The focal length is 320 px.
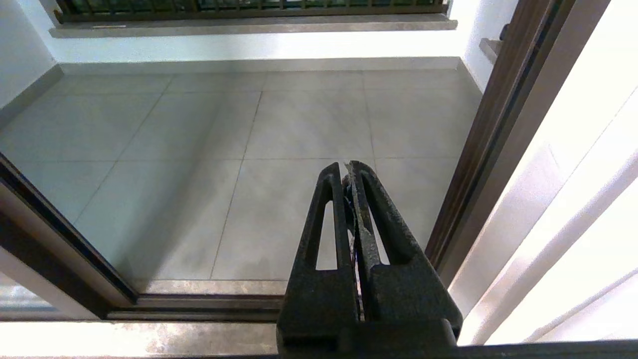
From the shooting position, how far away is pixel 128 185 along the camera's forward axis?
4.571 ft

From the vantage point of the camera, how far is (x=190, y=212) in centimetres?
129.1

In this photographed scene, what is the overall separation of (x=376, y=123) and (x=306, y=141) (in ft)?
1.234

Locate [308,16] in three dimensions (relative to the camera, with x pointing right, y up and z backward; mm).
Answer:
(-77, 995, -1936)

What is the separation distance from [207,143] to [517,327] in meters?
1.424

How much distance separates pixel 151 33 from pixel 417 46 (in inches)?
63.70

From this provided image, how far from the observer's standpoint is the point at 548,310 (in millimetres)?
467

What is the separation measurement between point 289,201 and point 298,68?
1059 millimetres

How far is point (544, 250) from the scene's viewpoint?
0.447m

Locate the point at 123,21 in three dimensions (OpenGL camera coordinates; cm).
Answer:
(-118.0, 95.0, -189.4)

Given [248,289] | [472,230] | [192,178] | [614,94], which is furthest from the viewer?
[192,178]

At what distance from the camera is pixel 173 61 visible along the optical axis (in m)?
2.039

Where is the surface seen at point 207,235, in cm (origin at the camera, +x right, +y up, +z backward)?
(-43.4, -21.0, -121.8)

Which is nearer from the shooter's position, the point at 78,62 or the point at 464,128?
the point at 464,128

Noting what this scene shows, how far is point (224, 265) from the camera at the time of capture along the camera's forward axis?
1134 millimetres

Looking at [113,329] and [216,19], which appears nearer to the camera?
[113,329]

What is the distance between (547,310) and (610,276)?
134mm

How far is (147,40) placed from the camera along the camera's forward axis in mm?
1939

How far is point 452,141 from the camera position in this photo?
4.981 ft

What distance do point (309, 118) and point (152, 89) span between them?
1.000m

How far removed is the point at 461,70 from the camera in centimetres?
194.5

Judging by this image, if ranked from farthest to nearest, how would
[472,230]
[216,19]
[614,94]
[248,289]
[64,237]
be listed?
1. [216,19]
2. [248,289]
3. [64,237]
4. [472,230]
5. [614,94]

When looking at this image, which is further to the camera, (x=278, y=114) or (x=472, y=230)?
(x=278, y=114)
